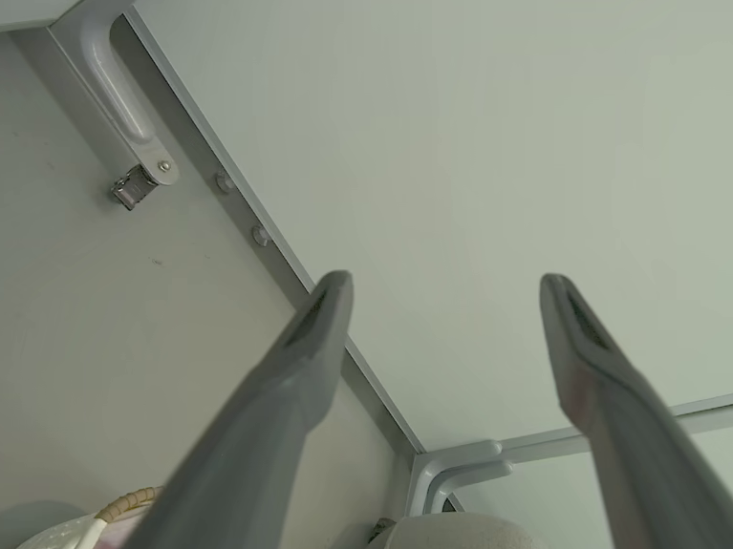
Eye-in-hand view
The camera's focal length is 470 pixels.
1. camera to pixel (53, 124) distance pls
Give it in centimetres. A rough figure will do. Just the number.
53
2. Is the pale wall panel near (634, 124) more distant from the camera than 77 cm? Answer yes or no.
no
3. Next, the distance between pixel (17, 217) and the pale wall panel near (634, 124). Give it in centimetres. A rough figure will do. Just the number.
64
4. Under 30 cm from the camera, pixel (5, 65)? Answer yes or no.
no
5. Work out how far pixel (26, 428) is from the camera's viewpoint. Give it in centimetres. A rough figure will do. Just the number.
44
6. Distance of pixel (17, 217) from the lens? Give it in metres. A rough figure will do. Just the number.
0.48
